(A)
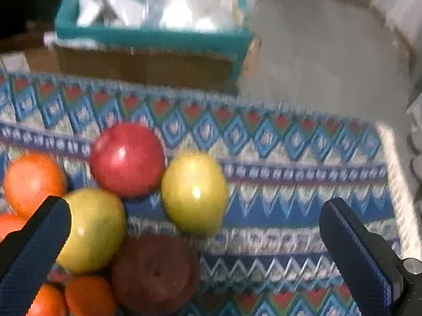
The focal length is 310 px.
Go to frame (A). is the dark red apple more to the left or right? left
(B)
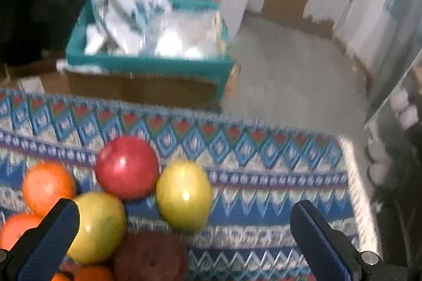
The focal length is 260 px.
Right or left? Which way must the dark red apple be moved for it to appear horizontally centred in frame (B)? right
